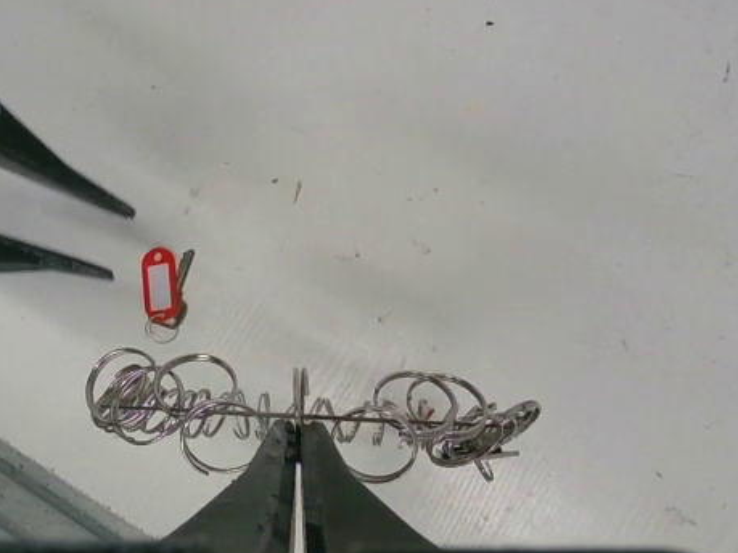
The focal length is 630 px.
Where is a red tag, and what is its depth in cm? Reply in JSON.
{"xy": [163, 303], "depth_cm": 39.9}
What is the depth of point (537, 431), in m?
0.358
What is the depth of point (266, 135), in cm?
40.4
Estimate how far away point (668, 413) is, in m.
0.349
